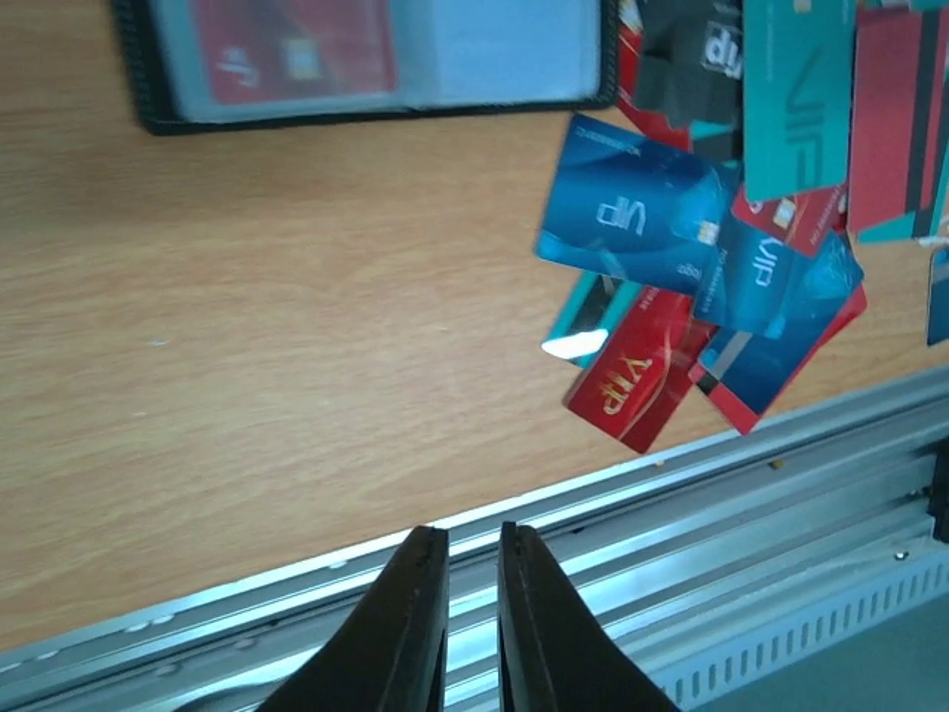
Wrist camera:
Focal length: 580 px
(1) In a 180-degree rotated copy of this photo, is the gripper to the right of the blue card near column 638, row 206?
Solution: yes
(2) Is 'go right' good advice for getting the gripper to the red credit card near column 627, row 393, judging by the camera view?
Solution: yes
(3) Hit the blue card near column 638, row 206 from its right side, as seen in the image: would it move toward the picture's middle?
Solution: yes
